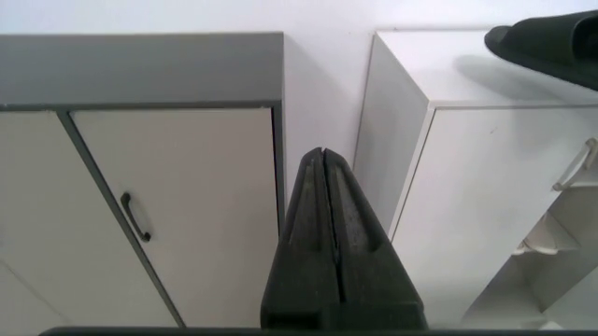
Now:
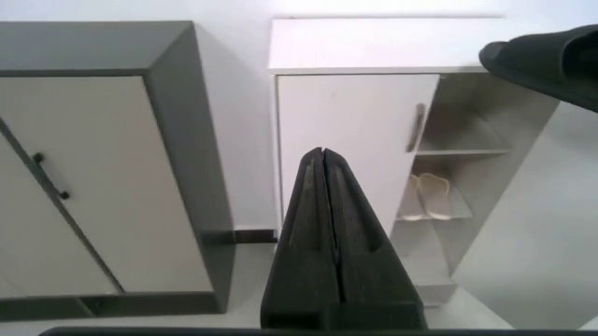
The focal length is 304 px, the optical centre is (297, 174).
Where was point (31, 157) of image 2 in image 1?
[117, 197]
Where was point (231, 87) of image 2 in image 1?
[314, 105]
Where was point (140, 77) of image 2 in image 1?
[269, 110]
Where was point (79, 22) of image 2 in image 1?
[157, 35]
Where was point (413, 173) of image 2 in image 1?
hidden
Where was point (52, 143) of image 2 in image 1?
[144, 183]
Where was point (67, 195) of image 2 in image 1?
[149, 237]
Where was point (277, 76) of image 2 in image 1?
[435, 109]
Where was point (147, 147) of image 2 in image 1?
[254, 187]
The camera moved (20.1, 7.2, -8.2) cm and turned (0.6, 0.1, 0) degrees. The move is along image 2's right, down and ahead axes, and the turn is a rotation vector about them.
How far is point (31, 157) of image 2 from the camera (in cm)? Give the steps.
Same point in image 1: (117, 197)
Lens distortion: small
Corrected for the turn = (117, 197) rotated by (-0.6, -0.1, 0) degrees = (116, 200)
Parallax in x = 116 − 31 = 85 px
Pixels from centre = 116 − 297 = -181 px
Depth = (focal length × move right − pixels from centre × move ahead) ÷ parallax = (304 × 20.1 − (-181) × (-8.2)) ÷ 85 = (6110.4 − 1484.2) ÷ 85 = 4626.2 ÷ 85 = 54.4 cm
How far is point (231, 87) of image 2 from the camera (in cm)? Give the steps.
Same point in image 1: (314, 105)
Lens distortion: small
Corrected for the turn = (314, 105) rotated by (-0.6, -0.1, 0) degrees = (313, 108)
Parallax in x = 313 − 231 = 82 px
Pixels from centre = 313 − 297 = 16 px
Depth = (focal length × move right − pixels from centre × move ahead) ÷ parallax = (304 × 20.1 − 16 × (-8.2)) ÷ 82 = (6110.4 − (-131.2)) ÷ 82 = 6241.6 ÷ 82 = 76.1 cm
